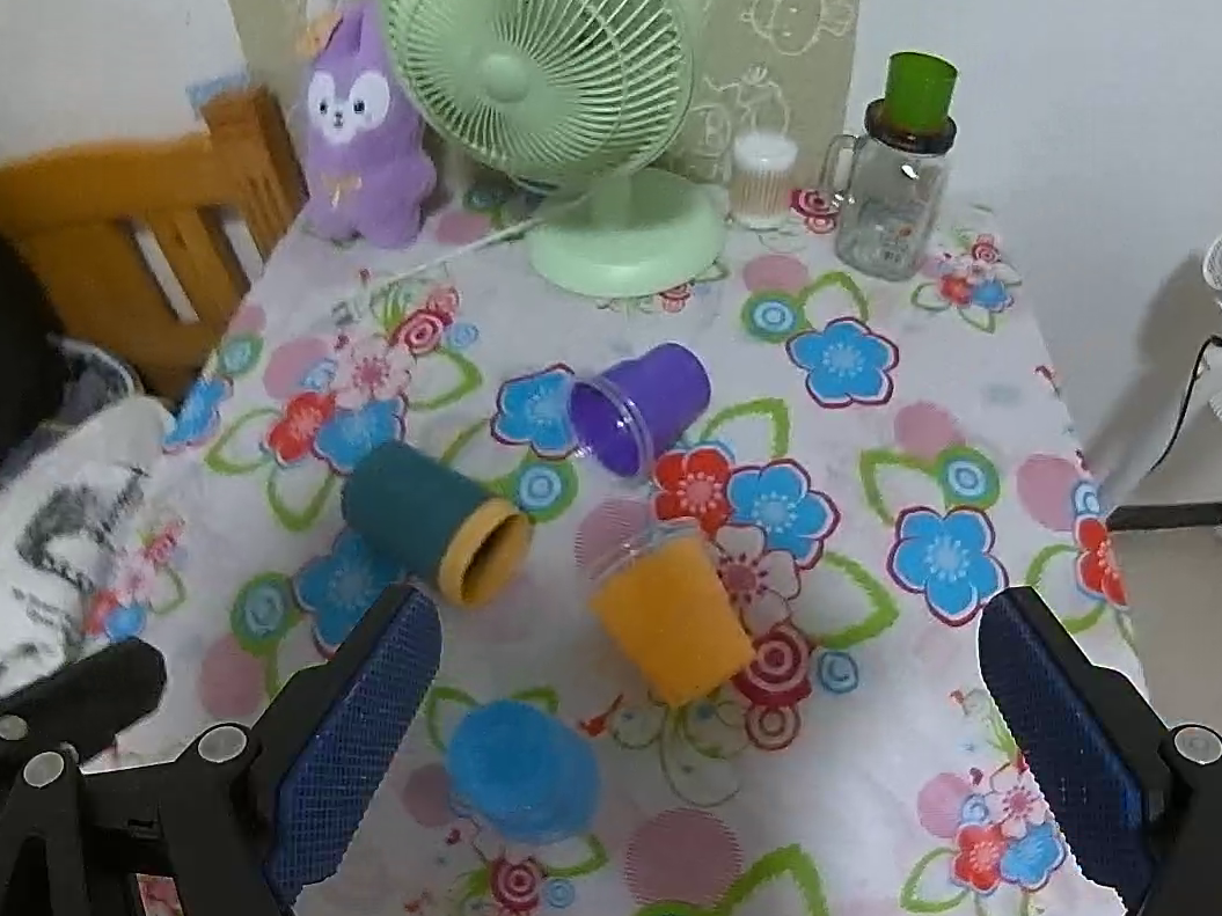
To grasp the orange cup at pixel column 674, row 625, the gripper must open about 6.2 cm.
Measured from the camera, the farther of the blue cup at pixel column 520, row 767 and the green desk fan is the green desk fan.
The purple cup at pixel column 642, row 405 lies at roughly 41.9 cm from the camera.
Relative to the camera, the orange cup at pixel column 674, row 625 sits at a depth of 33.8 cm.
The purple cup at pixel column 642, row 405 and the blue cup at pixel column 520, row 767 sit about 21.9 cm from each other.
